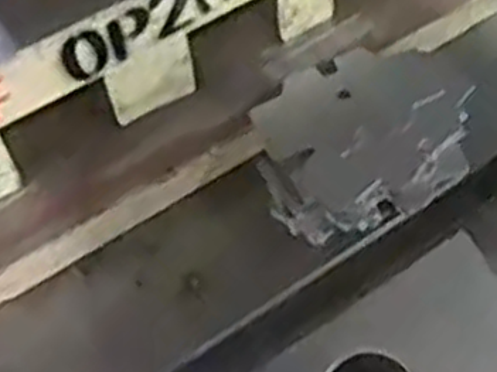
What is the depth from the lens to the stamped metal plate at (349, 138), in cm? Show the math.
Opposite edges: (251, 118), (468, 118)
Physical size across the view ≈ 12.2 cm
Size in the image = 468 - 251 = 217 px
Focal length ≈ 950 px
Distance = focal length × physical size / size in the image = 950 × 12.2 / 217 = 53.4 cm
